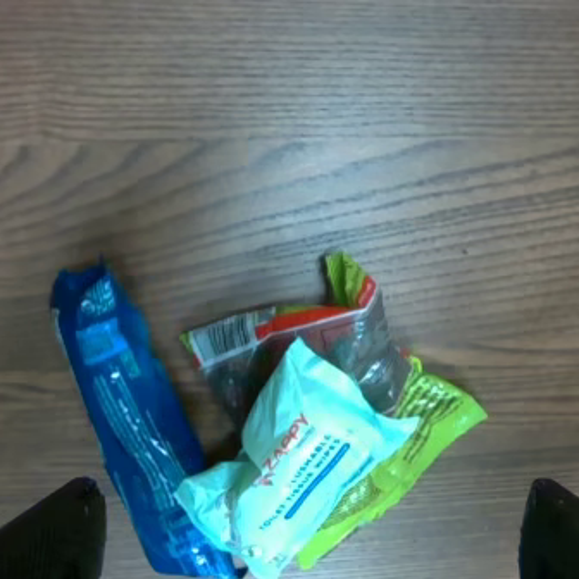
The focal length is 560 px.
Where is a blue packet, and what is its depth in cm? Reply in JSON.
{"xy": [152, 450], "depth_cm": 29.2}
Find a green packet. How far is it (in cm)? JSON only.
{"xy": [236, 347], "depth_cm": 29.7}
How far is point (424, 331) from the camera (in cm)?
33.9
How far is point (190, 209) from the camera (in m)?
0.31
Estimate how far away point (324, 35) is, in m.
0.31
